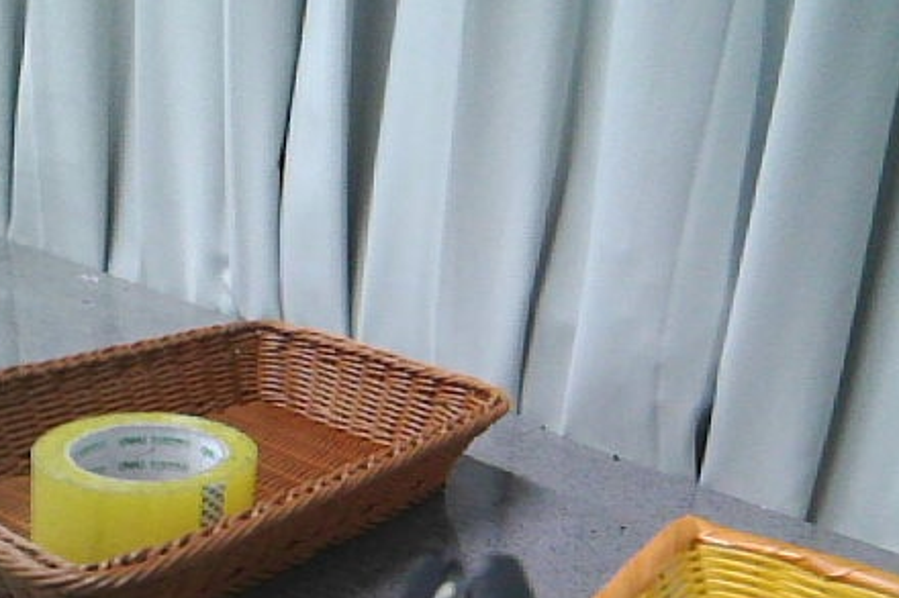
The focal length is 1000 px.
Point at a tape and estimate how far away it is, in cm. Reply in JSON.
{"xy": [97, 486], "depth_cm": 46.6}
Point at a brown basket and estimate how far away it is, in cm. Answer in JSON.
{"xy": [360, 427], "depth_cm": 69.8}
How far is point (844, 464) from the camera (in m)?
0.68
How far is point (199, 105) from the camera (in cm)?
94.8
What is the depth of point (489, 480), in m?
0.68
